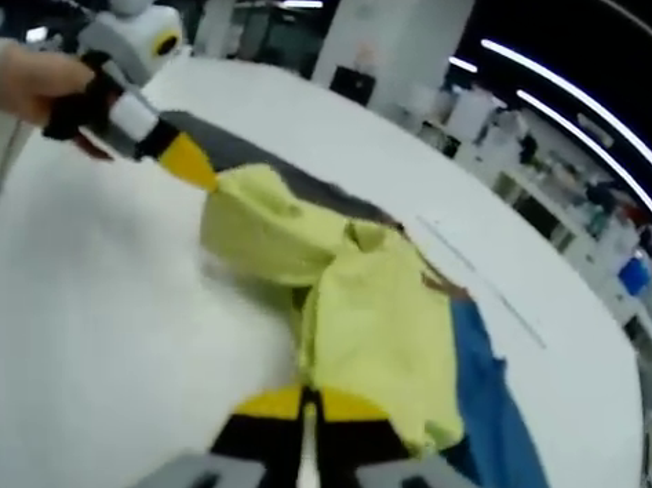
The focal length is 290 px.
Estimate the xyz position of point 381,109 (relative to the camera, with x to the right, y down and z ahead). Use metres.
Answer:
(0.568, -1.344, 2.645)

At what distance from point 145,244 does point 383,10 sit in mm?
3056

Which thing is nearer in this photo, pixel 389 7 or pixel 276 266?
pixel 276 266

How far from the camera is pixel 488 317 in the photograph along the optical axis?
1.018ft

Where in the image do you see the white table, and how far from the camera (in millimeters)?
(115, 337), 144 millimeters

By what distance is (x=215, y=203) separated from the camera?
20.7 centimetres

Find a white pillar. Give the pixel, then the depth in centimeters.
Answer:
(389, 13), 207.6 centimeters

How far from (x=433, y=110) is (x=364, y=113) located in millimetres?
1680

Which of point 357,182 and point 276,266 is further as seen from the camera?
point 357,182

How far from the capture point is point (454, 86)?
3.85 meters

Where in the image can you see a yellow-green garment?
(382, 323)

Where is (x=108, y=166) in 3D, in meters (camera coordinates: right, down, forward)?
(-0.266, -0.099, 0.273)

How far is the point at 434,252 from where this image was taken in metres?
0.38

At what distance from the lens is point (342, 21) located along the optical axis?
2.45 m

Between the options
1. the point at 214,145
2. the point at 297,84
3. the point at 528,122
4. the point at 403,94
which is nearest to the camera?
the point at 214,145

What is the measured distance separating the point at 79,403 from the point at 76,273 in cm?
10.5

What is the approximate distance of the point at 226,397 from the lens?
0.486 ft

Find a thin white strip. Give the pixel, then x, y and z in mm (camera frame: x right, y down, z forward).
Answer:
(485, 288), at (226, 61, 360)

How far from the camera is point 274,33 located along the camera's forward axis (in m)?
4.06

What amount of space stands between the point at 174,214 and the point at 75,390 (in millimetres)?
189

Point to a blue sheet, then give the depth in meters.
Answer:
(492, 405), 0.199 meters

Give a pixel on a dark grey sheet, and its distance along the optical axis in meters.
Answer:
(230, 149), 0.407 meters

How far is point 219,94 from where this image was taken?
65.7 cm
